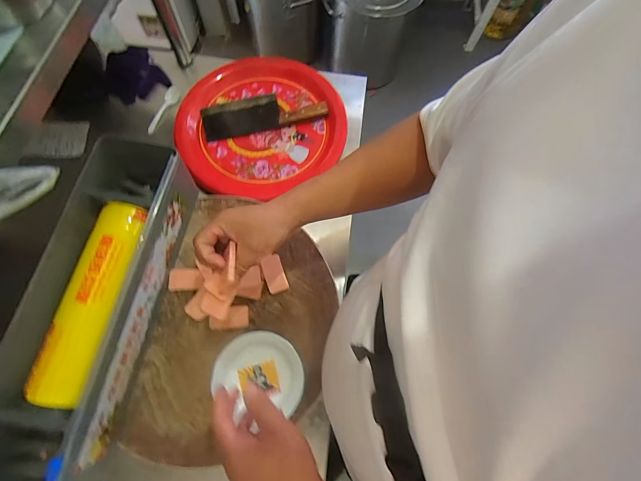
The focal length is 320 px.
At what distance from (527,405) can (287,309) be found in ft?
1.322

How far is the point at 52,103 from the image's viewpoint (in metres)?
0.691

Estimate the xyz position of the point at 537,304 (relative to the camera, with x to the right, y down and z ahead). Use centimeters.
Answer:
(11.2, 3.3, 16.8)

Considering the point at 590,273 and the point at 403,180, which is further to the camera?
the point at 403,180

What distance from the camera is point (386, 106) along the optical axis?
1845mm

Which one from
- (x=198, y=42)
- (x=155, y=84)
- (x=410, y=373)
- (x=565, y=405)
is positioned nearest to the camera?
(x=565, y=405)

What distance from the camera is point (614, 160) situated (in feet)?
0.516

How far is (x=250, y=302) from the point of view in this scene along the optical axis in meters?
0.532

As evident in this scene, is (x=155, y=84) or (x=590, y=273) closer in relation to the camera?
(x=590, y=273)

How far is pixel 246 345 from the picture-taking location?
498mm

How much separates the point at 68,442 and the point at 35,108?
667 millimetres

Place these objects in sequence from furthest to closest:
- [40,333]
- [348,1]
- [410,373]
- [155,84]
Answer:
[348,1], [155,84], [40,333], [410,373]

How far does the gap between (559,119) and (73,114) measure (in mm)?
893

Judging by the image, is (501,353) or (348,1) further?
(348,1)

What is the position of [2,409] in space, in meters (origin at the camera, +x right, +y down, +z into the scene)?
(-0.378, 0.201, 0.386)

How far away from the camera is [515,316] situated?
17.8 cm

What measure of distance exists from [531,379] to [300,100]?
749 millimetres

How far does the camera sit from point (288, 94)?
2.543ft

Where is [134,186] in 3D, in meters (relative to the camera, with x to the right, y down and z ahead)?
(-0.328, -0.095, 0.571)

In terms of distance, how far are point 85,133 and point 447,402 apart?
33.84 inches

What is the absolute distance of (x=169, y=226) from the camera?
0.502 m

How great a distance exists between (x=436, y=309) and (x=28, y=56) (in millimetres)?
655

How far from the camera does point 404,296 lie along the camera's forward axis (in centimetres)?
27.1
